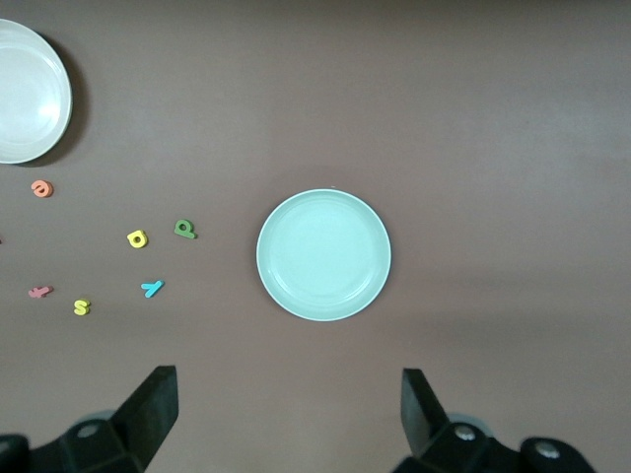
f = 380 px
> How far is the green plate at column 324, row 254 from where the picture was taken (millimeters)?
About 584 mm
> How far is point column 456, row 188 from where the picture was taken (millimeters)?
About 570 mm
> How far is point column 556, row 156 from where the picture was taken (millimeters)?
About 559 mm
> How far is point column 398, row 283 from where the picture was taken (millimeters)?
About 591 mm
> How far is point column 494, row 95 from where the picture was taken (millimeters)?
About 550 mm
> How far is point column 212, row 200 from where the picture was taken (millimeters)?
About 583 mm
